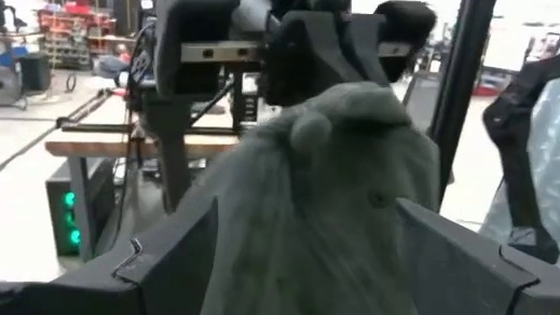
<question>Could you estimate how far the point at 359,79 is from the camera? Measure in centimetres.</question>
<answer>~19.6 cm.</answer>
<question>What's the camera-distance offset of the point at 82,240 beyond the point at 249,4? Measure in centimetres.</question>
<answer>~133.6 cm.</answer>
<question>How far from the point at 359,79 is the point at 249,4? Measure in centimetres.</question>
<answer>~9.3 cm.</answer>
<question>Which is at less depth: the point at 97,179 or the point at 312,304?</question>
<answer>The point at 312,304.</answer>
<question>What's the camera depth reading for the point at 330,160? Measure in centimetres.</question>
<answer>~14.5 cm.</answer>
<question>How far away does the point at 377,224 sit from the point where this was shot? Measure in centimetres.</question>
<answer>~14.4 cm.</answer>
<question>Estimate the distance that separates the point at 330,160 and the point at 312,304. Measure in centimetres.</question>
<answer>~5.8 cm.</answer>
